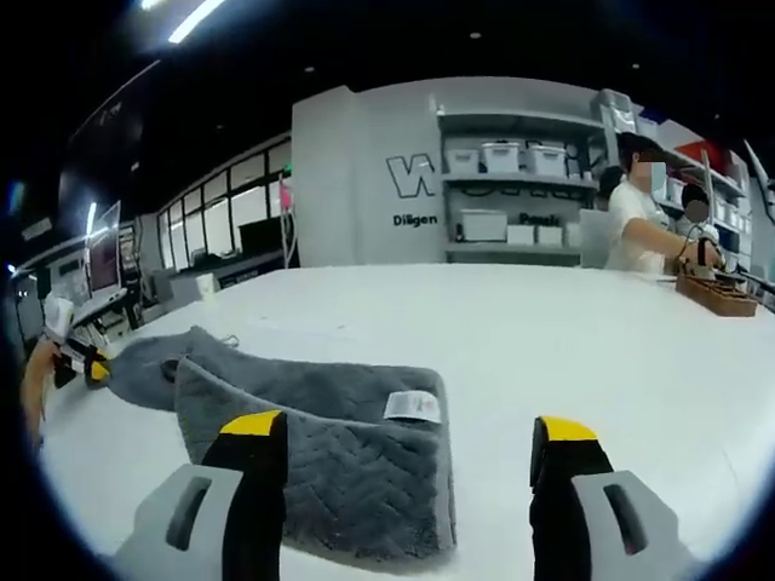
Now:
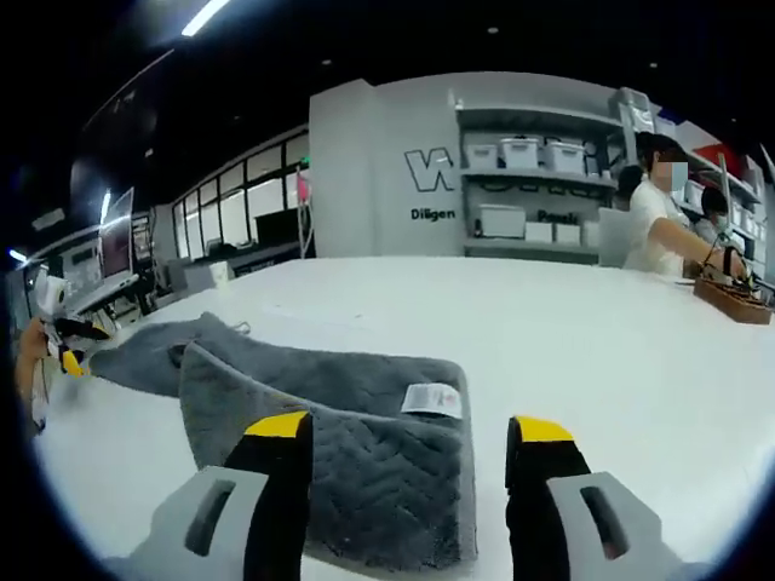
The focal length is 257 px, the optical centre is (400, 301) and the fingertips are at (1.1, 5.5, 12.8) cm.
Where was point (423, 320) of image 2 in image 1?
[404, 329]
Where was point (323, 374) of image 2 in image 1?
[310, 385]
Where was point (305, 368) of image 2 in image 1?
[292, 380]
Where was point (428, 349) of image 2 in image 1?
[409, 358]
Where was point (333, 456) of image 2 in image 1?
[322, 461]
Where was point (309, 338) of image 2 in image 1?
[294, 349]
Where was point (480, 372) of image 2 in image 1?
[460, 377]
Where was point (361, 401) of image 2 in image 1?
[347, 409]
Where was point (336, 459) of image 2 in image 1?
[325, 464]
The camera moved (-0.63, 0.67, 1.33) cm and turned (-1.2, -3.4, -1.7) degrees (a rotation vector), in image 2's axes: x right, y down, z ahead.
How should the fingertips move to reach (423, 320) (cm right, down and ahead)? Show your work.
Same point in image 1: (404, 329)
Lens distortion: small
With the camera's turn undone = (404, 329) rotated by (1.2, 3.4, 1.7) degrees = (419, 324)
Shift in x = 419 - 423 = -4 px, too small to triangulate
Depth by eye ≈ 39.4 cm
Right of the camera ≈ 3.4 cm
Down from the camera ≈ 2.8 cm
Offset = (right, down, depth) - fingertips = (3.4, 2.8, 39.4) - (1.1, 5.5, 12.8) = (2.3, -2.7, 26.6) cm
Would the fingertips close on that exact spot? no
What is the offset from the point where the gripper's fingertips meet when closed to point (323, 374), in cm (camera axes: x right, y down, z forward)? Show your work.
Same point in image 1: (310, 385)
Lens distortion: small
With the camera's turn undone = (310, 385) rotated by (1.2, 3.4, 1.7) degrees = (325, 375)
Shift in x = 325 - 323 = 2 px, too small to triangulate
Depth by eye ≈ 25.3 cm
Right of the camera ≈ -8.0 cm
Down from the camera ≈ 7.6 cm
Offset = (right, down, depth) - fingertips = (-8.0, 7.6, 25.3) - (1.1, 5.5, 12.8) = (-9.1, 2.1, 12.5) cm
Would the fingertips close on that exact spot? no
